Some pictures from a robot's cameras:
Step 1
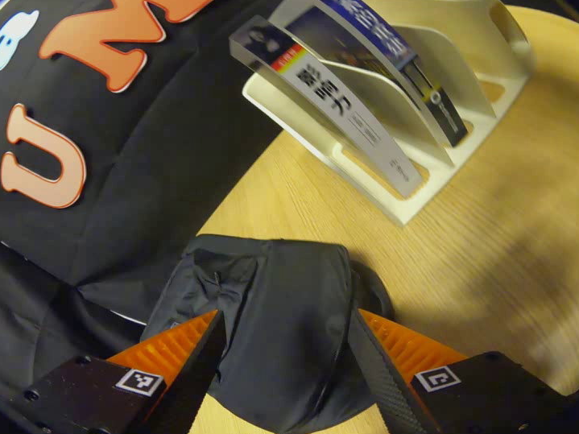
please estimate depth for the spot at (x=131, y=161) 0.570m
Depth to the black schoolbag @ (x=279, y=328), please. 0.254m
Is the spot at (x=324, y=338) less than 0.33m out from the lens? Yep
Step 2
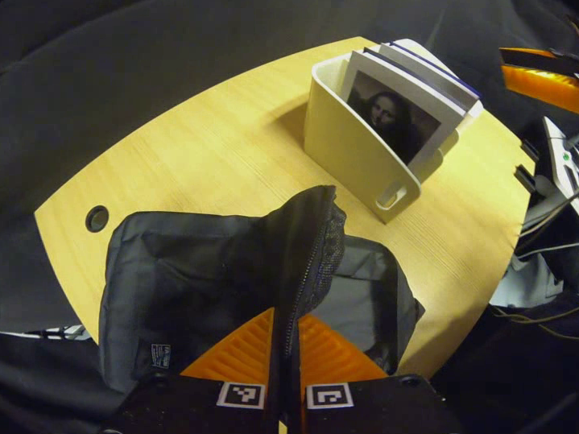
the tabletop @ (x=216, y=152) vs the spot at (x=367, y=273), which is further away The tabletop @ (x=216, y=152)
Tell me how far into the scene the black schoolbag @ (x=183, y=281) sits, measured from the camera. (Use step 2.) 0.320m
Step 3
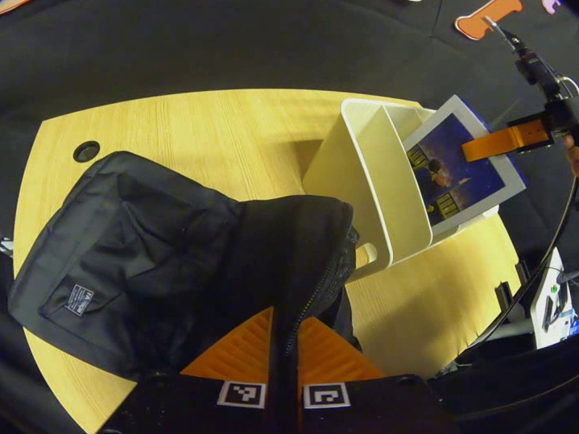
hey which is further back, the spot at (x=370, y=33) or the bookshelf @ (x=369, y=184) The spot at (x=370, y=33)
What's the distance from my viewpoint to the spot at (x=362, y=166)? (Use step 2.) 0.370m
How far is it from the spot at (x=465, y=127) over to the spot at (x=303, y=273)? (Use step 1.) 0.265m
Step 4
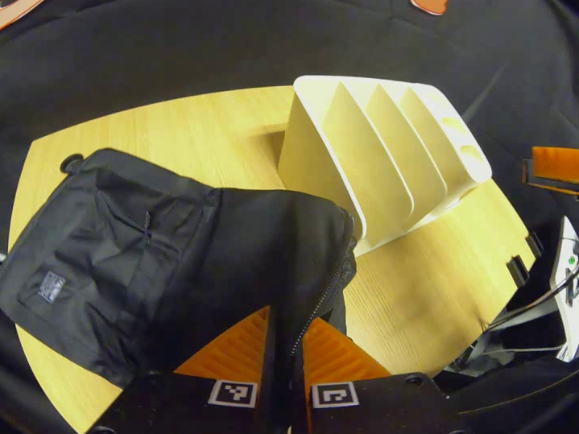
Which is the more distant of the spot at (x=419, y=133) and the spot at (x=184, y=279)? The spot at (x=419, y=133)
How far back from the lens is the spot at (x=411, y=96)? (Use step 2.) 0.258m
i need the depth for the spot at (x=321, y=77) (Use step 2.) 0.334m
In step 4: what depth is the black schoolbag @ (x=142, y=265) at 0.287m
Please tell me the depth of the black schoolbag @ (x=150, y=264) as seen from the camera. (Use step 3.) 0.297m
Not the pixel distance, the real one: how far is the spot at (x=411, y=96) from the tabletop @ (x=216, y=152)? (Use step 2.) 0.359m
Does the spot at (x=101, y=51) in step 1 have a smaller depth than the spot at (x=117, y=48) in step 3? Nope
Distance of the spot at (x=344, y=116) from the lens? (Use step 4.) 0.361m
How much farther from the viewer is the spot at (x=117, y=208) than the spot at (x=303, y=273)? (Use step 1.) 0.373m
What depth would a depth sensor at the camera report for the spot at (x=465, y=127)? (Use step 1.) 0.226m
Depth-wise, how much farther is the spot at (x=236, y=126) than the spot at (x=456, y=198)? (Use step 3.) 0.166m
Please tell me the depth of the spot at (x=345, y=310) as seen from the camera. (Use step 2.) 0.338m
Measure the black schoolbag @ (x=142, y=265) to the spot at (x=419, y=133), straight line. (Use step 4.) 0.538m
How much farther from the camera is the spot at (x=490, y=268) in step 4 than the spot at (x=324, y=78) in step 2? 0.118m
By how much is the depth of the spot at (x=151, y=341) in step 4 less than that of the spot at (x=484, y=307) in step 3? 0.231m
